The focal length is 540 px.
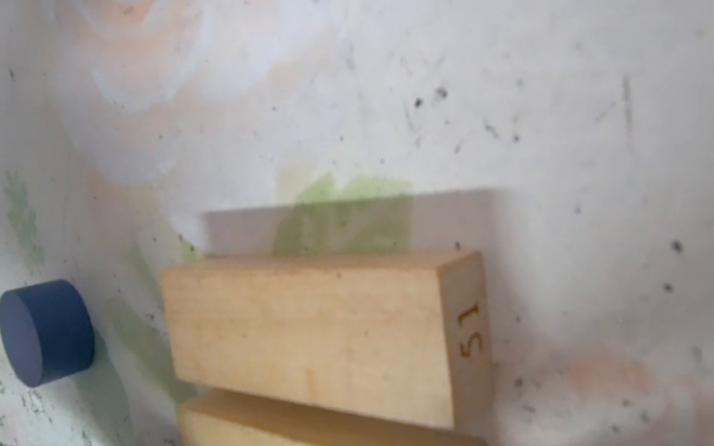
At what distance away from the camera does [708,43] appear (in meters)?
0.064

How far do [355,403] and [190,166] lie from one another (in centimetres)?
7.4

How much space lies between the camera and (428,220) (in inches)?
3.77

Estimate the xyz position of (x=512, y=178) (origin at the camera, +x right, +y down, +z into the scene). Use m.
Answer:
(0.025, -0.007, 0.084)

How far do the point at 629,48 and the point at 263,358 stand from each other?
0.082 metres

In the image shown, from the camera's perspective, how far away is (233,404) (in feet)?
0.406

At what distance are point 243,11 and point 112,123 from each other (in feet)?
0.198

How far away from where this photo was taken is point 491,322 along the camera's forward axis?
90mm

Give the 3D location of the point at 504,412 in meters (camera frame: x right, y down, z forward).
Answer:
(0.026, 0.031, 0.091)

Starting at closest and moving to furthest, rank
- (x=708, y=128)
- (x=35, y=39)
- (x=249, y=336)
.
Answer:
(x=708, y=128), (x=249, y=336), (x=35, y=39)

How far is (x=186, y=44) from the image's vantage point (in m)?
0.133

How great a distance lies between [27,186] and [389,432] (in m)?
0.161

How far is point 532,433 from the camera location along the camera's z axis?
8.8cm

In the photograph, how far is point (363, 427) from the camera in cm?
10.2

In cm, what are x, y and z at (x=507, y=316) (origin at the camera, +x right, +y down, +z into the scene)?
(2.6, 1.5, 8.8)

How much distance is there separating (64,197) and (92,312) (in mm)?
35

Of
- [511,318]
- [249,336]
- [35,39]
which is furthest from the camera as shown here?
[35,39]

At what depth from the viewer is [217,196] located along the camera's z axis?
0.134m

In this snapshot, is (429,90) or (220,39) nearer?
(429,90)

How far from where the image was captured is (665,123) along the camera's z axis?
68 millimetres

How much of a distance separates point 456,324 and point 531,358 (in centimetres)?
1.6

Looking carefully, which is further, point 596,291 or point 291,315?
point 291,315
